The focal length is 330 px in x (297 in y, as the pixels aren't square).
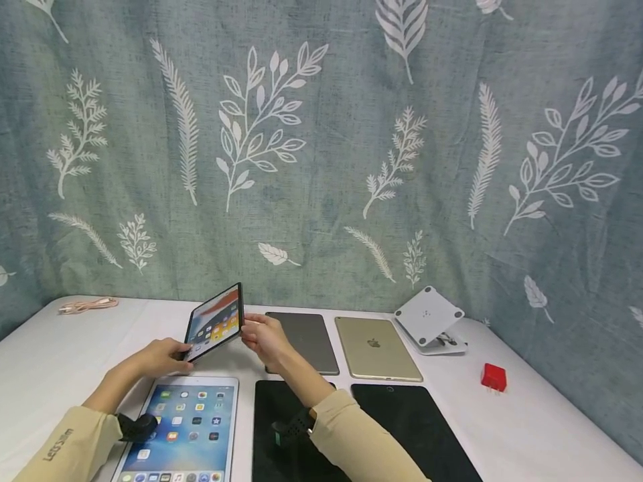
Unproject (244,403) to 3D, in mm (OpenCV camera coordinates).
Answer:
(-117, 273, 493)

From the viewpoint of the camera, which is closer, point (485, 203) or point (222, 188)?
point (222, 188)

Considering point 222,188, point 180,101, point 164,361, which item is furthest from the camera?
point 222,188

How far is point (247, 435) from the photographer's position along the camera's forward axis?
1.449 feet

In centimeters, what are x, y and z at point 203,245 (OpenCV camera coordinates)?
(-25.7, 1.0, 69.9)

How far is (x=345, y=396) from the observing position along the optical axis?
1.335 feet

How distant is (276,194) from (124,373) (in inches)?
17.11

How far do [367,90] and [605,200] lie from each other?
1.459 feet

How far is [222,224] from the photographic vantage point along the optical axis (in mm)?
671

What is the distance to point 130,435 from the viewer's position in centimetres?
38.0

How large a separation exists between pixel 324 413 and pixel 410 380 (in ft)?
0.877

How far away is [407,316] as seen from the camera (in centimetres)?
77.2

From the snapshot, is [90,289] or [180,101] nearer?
[180,101]

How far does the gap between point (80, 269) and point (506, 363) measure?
3.012ft

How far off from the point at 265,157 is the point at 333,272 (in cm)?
32.4

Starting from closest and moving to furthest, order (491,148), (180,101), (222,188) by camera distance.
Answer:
1. (180,101)
2. (222,188)
3. (491,148)

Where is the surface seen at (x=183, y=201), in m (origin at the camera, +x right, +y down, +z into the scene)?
(-0.282, -0.091, 0.655)

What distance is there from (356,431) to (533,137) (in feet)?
2.164

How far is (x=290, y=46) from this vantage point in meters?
0.583

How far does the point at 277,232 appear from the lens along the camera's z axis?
0.717 meters

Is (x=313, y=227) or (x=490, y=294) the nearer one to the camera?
(x=313, y=227)

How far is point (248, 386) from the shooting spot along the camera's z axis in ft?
1.728

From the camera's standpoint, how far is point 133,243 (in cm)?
67.3
